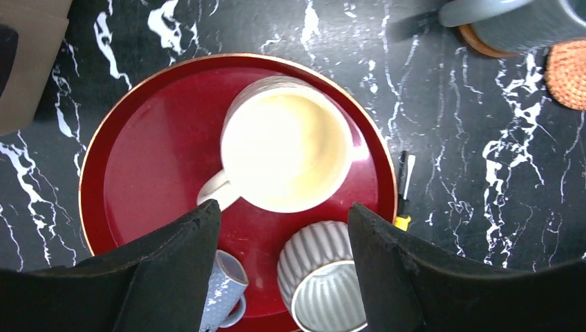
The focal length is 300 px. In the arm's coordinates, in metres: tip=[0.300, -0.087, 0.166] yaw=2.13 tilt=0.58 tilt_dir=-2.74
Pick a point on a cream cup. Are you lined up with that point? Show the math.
Cream cup: pixel (285, 142)
Spot straight below the gripper: (273, 160)
Offset right in the picture: about 0.010 m
Offset up in the picture: about 0.014 m
Picture right, in the arm's axes = (cos(yaw), sin(yaw)) = (cos(2.13), sin(2.13)) = (-0.531, 0.848)
Picture up, in the arm's axes = (-sin(yaw), cos(yaw)) = (-0.848, -0.531)
Move = offset right * picture right + offset up * picture up = 0.010 * (-0.531, 0.848) + 0.014 * (-0.848, -0.531) = (-0.017, 0.001) m
New position = tip + move = (0.300, -0.087) + (-0.017, 0.001) = (0.283, -0.086) m
Length of the move = sqrt((-0.017)^2 + 0.001^2) = 0.017 m
Lined up (within 0.02 m)? 0.017 < 0.02, so yes
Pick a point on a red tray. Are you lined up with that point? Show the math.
Red tray: pixel (151, 162)
Spot straight below the gripper: (273, 160)
Offset right in the picture: about -0.114 m
Offset up in the picture: about -0.020 m
Picture right, in the arm's axes = (cos(yaw), sin(yaw)) = (cos(2.13), sin(2.13)) = (-0.531, 0.848)
Picture up, in the arm's axes = (-sin(yaw), cos(yaw)) = (-0.848, -0.531)
Move = offset right * picture right + offset up * picture up = -0.114 * (-0.531, 0.848) + (-0.020) * (-0.848, -0.531) = (0.077, -0.086) m
New position = tip + move = (0.300, -0.087) + (0.077, -0.086) = (0.377, -0.173) m
Length of the move = sqrt(0.077^2 + (-0.086)^2) = 0.115 m
Lined up (within 0.02 m)? 0.115 >= 0.02, so no
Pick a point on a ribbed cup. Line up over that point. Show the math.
Ribbed cup: pixel (314, 290)
Spot straight below the gripper: (273, 160)
Offset right in the picture: about 0.043 m
Offset up in the picture: about -0.148 m
Picture right, in the arm's axes = (cos(yaw), sin(yaw)) = (cos(2.13), sin(2.13)) = (-0.531, 0.848)
Picture up, in the arm's axes = (-sin(yaw), cos(yaw)) = (-0.848, -0.531)
Move = offset right * picture right + offset up * picture up = 0.043 * (-0.531, 0.848) + (-0.148) * (-0.848, -0.531) = (0.103, 0.115) m
New position = tip + move = (0.300, -0.087) + (0.103, 0.115) = (0.403, 0.028) m
Length of the move = sqrt(0.103^2 + 0.115^2) = 0.154 m
Lined up to begin with (within 0.02 m)? 0.154 >= 0.02, so no
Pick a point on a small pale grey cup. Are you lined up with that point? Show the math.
Small pale grey cup: pixel (229, 279)
Spot straight below the gripper: (273, 160)
Offset right in the picture: about -0.041 m
Offset up in the picture: about -0.120 m
Picture right, in the arm's axes = (cos(yaw), sin(yaw)) = (cos(2.13), sin(2.13)) = (-0.531, 0.848)
Picture up, in the arm's axes = (-sin(yaw), cos(yaw)) = (-0.848, -0.531)
Move = offset right * picture right + offset up * picture up = -0.041 * (-0.531, 0.848) + (-0.120) * (-0.848, -0.531) = (0.124, 0.029) m
New position = tip + move = (0.300, -0.087) + (0.124, 0.029) = (0.424, -0.058) m
Length of the move = sqrt(0.124^2 + 0.029^2) = 0.127 m
Lined up (within 0.02 m)? 0.127 >= 0.02, so no
